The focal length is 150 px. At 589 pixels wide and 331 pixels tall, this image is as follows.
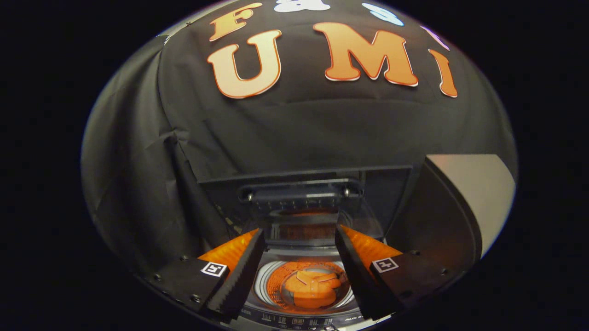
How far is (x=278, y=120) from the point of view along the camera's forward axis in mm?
550

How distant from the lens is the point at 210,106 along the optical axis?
534 millimetres

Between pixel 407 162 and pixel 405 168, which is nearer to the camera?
pixel 405 168

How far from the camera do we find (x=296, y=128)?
1.838ft

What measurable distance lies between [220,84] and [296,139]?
1.419 feet

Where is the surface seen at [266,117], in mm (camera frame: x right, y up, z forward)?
(-129, 244, 547)

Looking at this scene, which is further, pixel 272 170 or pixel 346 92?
pixel 272 170

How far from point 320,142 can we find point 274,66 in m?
0.387

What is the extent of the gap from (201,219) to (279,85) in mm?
858

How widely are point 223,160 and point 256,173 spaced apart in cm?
19.3

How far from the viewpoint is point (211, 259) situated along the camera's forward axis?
76 millimetres

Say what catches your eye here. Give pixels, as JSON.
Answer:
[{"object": "washing machine", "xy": [303, 257]}]

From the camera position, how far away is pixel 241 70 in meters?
0.419

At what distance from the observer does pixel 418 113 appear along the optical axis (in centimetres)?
42.4

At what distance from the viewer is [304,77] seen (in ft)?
1.403

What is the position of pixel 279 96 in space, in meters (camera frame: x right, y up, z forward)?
(-0.074, 0.315, 0.486)

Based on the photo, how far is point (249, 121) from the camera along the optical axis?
1.856ft

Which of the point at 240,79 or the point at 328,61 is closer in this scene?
the point at 328,61
